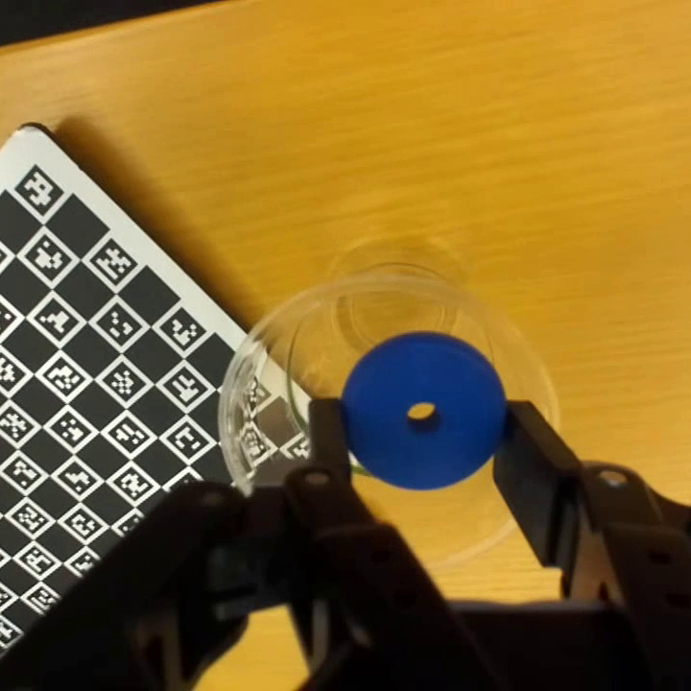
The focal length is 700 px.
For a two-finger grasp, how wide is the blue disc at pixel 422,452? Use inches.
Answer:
1.4 in wide.
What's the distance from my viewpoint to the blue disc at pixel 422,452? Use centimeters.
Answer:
The camera is 16.6 cm from the blue disc at pixel 422,452.
